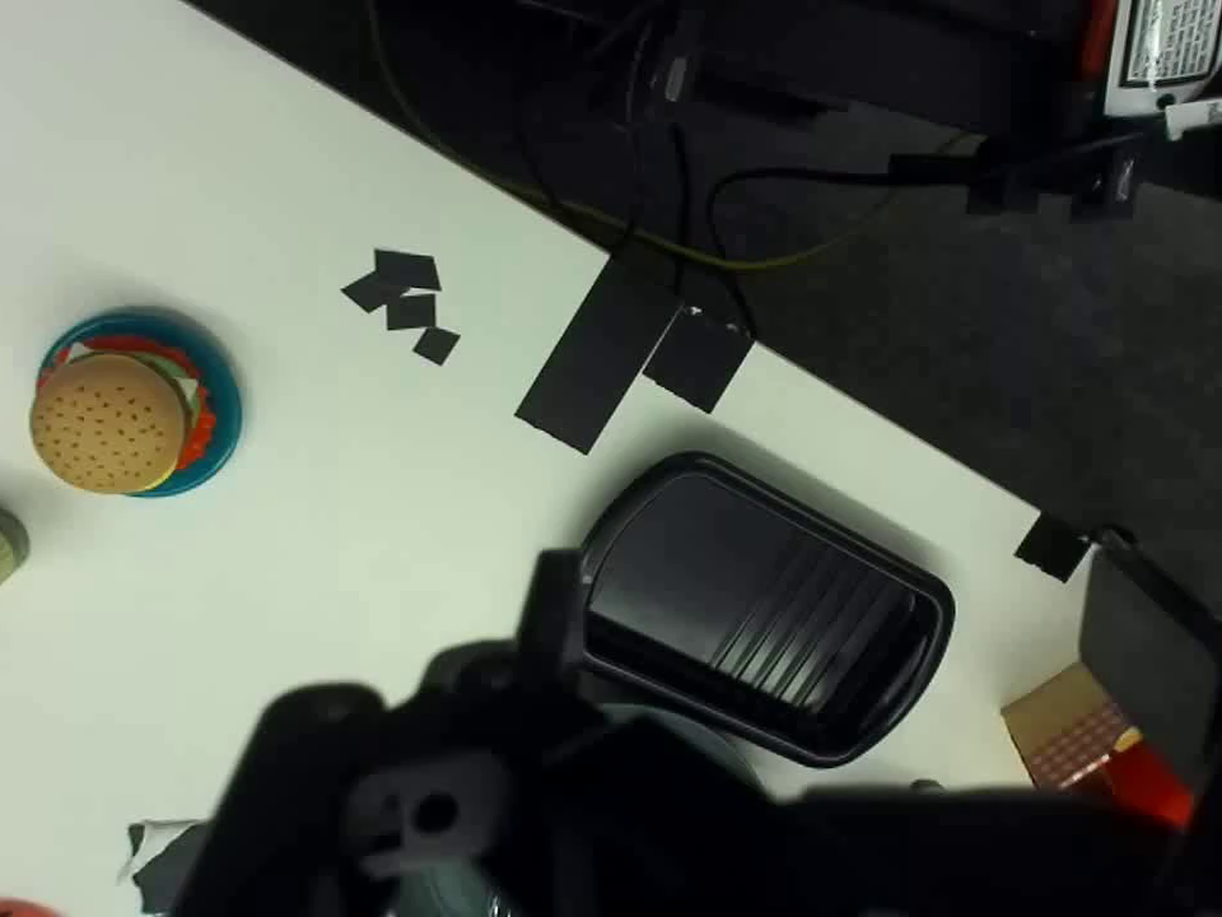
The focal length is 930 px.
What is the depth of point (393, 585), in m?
0.56
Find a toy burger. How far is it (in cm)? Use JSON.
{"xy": [138, 403], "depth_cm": 44.3}
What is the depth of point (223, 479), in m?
0.52
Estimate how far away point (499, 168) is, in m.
1.23
